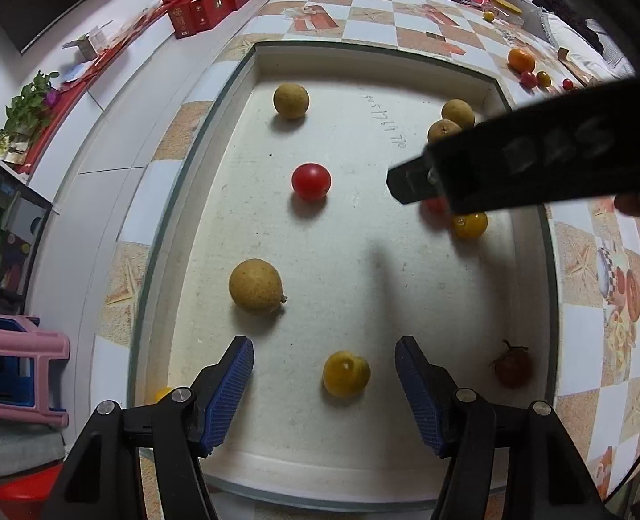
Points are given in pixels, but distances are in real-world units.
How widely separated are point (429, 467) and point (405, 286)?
0.104 metres

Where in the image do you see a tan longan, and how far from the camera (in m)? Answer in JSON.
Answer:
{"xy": [256, 287], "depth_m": 0.118}

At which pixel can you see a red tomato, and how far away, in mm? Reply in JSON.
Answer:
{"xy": [311, 181], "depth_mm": 141}

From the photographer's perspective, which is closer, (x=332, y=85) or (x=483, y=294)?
(x=483, y=294)

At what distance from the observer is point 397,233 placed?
0.149m

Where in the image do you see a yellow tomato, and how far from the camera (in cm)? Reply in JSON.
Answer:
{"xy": [346, 374], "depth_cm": 11.2}

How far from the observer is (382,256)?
14.5 centimetres

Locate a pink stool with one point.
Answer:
(14, 366)

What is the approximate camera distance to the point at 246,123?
18.1cm

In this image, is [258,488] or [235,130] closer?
[258,488]

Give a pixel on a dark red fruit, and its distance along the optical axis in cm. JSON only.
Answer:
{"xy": [512, 367], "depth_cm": 11.2}

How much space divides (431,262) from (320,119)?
0.404 feet

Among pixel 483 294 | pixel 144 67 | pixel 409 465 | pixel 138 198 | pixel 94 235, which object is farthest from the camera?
pixel 144 67

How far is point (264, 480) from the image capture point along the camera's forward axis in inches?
3.78

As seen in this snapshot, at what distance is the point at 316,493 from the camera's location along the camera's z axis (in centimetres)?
9.1

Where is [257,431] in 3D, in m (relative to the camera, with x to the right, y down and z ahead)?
(-0.033, 0.088, 0.119)

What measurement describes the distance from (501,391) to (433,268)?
0.086 meters

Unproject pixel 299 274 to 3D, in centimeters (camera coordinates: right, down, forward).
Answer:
(-1.1, 0.8, 14.3)

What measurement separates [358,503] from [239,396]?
72 millimetres

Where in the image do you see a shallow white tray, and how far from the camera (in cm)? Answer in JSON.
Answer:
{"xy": [366, 76], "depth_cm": 19.4}

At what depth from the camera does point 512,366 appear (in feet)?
0.367

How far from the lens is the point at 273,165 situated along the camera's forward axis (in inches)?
6.53

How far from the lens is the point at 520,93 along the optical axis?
20.6 centimetres
